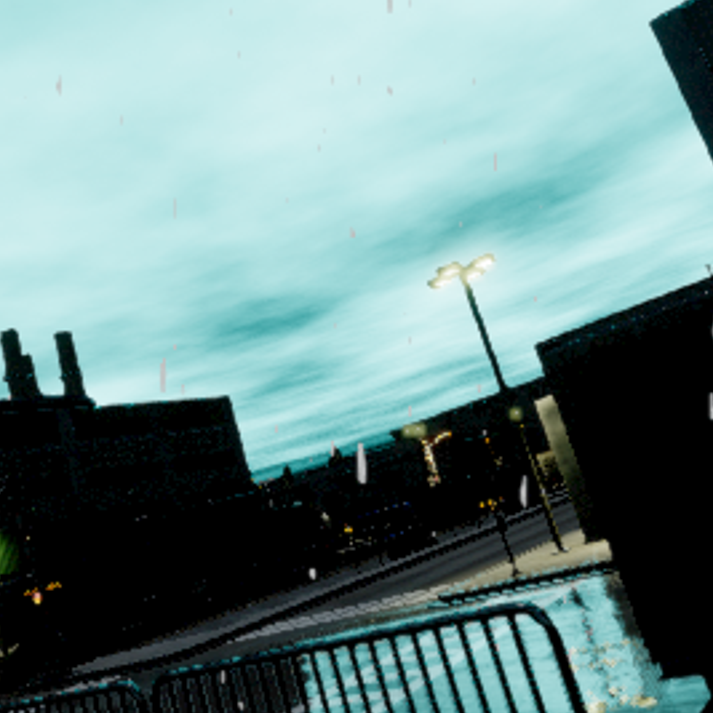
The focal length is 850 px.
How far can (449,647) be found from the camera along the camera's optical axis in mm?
18913

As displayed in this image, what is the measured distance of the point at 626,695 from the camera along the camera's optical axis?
11733mm

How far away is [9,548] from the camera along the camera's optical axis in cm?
4940

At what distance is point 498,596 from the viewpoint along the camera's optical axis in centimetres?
2467

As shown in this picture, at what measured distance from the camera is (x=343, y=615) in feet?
104

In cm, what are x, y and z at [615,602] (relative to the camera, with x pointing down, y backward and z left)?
(505, -1871, -524)

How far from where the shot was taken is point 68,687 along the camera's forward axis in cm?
3457

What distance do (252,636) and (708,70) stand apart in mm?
25472

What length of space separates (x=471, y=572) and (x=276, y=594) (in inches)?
870

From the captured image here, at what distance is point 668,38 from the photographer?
27.3 meters

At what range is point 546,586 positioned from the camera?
23.9m

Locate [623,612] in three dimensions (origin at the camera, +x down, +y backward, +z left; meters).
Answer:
(4.87, -17.32, -5.00)

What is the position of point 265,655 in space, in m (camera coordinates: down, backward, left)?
(1.15, -3.39, 0.37)

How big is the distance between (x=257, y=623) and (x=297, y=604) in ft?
9.34

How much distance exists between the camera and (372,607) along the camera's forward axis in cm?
3152
